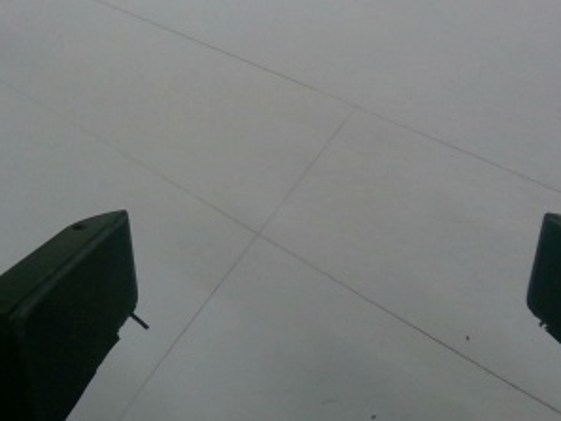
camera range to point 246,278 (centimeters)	19.0
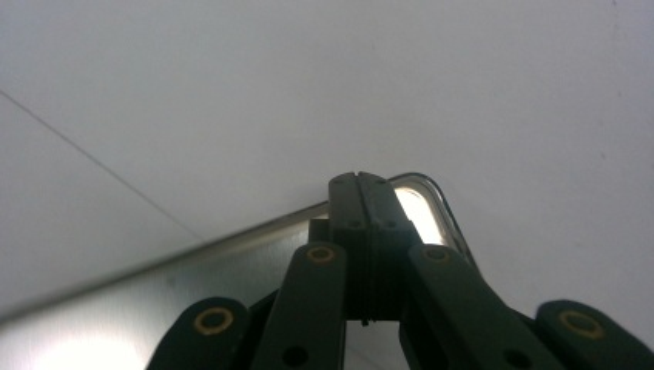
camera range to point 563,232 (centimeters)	11.6
